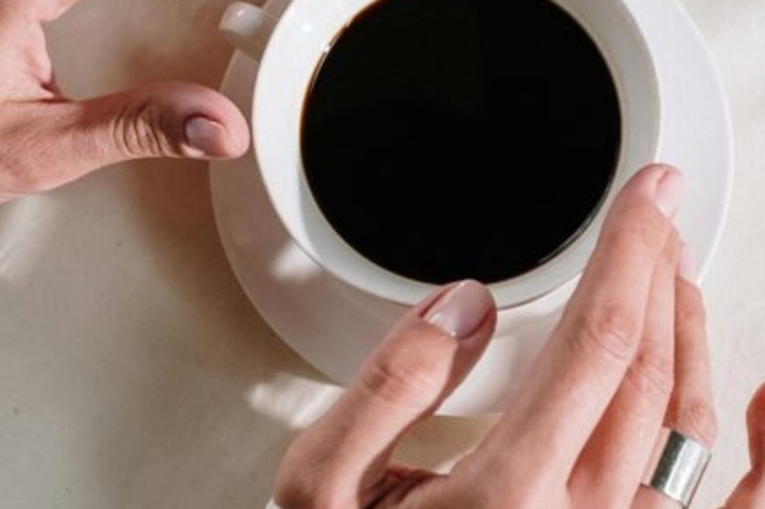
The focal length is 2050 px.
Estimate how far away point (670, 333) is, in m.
0.50
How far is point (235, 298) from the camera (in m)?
0.57
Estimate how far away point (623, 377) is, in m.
0.49
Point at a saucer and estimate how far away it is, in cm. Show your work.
Pixel: (524, 331)
Endpoints: (256, 309), (711, 60)
Apparent size = sqrt((711 - 256)**2 + (309 - 60)**2) = 519 px
True size ~ 13.4 cm
Distance = focal length * true size / apparent size = 2050 * 13.4 / 519 = 52.9 cm
